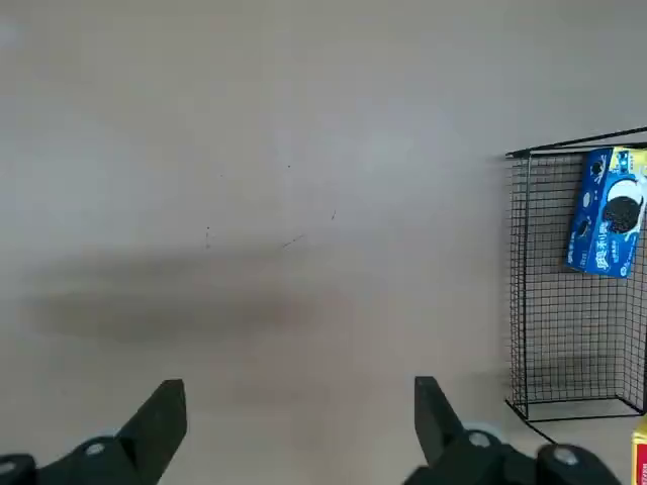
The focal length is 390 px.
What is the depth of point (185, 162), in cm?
58.5
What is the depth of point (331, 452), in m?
0.642
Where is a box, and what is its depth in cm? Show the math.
Location: (610, 209)
Edge pixels: (596, 273), (623, 147)
Span in the image = sqrt((623 - 596)^2 + (273 - 147)^2) = 129 px
True span ≈ 17.1 cm
Depth = focal length * true span / span in the image = 390 * 17.1 / 129 = 51.7 cm
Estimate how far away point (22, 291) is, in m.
0.612
